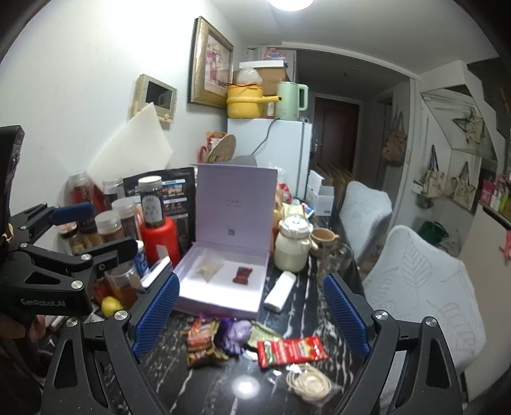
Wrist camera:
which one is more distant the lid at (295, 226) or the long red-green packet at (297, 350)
The lid.
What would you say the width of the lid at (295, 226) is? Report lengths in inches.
3.2 in.
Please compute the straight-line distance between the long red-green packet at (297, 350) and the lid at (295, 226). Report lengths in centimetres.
30.0 cm.
